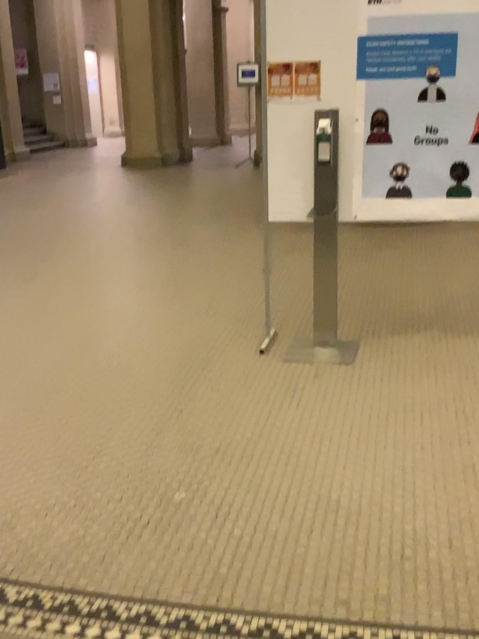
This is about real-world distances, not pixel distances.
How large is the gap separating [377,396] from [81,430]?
148cm

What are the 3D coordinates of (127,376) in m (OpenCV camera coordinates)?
(-0.60, 0.31, 4.31)

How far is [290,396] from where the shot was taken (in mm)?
4068

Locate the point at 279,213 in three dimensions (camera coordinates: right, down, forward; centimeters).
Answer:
(22, -59, 456)

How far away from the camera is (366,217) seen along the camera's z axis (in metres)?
4.46

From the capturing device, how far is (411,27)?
4.24 meters

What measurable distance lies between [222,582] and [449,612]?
27.9 inches

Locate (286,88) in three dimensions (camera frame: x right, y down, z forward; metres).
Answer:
(0.26, -1.25, 4.41)

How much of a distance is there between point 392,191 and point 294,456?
1781 mm

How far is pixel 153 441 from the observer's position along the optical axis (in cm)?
360

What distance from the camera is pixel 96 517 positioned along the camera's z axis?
296cm

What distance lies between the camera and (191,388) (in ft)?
13.7

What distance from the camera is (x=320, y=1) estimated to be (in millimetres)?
4279

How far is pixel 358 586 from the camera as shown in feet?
8.22

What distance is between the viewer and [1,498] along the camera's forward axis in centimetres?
312

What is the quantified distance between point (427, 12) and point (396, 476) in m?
2.44
